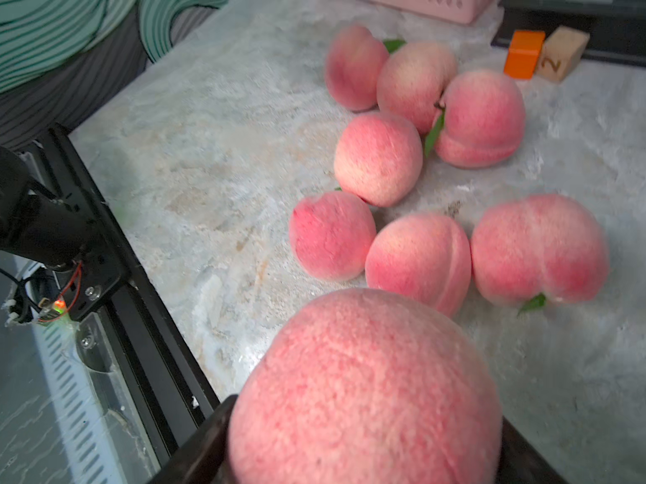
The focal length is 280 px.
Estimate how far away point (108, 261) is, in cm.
32.2
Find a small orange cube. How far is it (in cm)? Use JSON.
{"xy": [527, 40], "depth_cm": 28.3}
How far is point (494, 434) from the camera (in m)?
0.074
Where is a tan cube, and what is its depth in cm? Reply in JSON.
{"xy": [566, 42], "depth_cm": 27.0}
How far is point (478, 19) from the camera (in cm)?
35.2
